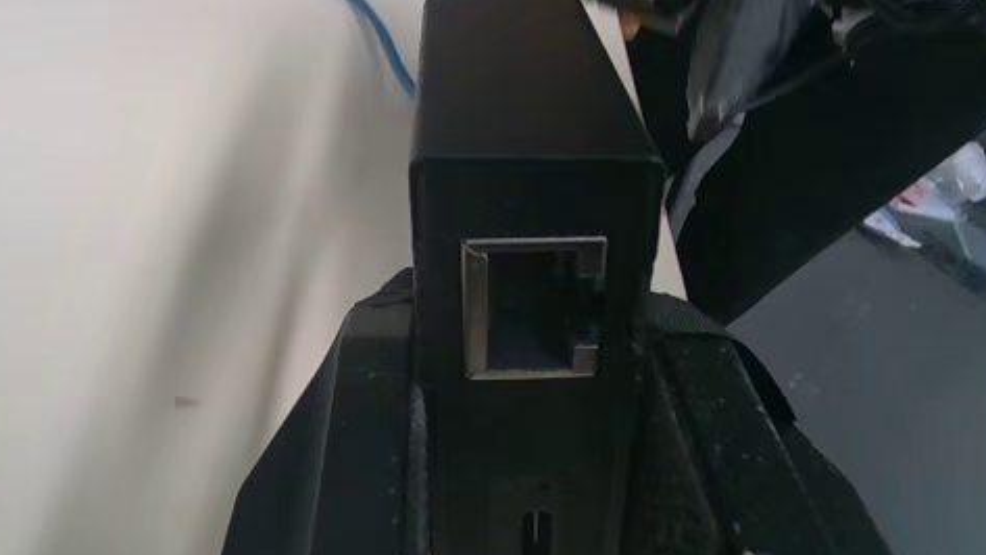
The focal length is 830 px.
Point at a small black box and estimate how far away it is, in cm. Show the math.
Location: (536, 172)
Endpoints: (417, 311), (638, 311)
Apparent size = 638 − 417 = 221 px
Physical size ≈ 1.9 cm
Distance from the camera = focal length × physical size / apparent size = 830 × 1.9 / 221 = 7.1 cm
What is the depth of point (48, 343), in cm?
19.5
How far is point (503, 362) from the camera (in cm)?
7.4
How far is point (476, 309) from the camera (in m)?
0.072
